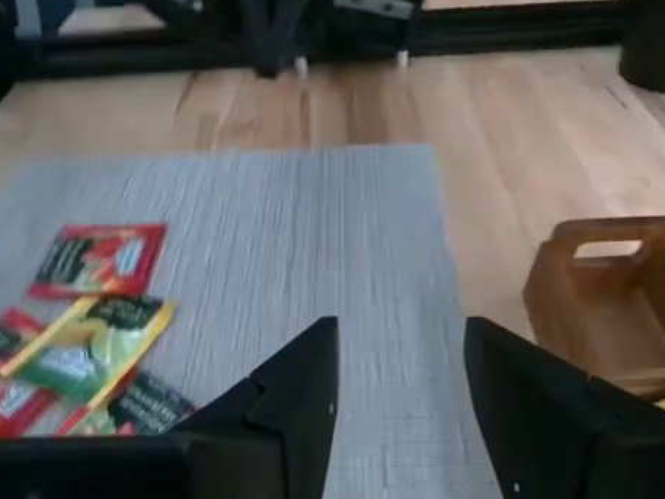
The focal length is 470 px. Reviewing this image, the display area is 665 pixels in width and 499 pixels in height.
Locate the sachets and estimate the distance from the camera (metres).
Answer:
(73, 349), 0.287 metres

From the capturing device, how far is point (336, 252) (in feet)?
1.069

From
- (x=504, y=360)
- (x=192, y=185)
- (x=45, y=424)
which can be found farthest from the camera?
(x=192, y=185)

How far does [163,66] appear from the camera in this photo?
506mm

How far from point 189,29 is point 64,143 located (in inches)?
6.62

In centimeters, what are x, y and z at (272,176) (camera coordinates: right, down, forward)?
(-4.7, -5.9, 38.4)

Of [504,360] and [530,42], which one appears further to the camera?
[530,42]

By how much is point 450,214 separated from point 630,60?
27.2cm

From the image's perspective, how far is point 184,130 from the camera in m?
0.436

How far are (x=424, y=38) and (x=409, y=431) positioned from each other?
1.346ft

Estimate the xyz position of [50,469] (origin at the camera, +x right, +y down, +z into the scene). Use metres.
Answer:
(-0.021, 0.016, 0.036)

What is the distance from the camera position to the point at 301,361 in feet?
0.262

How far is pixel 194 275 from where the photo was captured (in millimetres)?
321

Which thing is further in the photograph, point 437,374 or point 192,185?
point 192,185

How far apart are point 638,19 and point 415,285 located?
346mm

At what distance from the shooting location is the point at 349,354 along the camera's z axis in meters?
0.273

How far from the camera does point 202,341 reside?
28.7 cm

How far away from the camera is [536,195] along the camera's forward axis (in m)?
0.349
